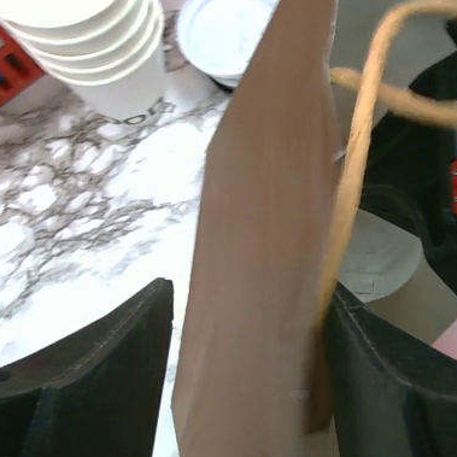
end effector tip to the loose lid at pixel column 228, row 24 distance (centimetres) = 31
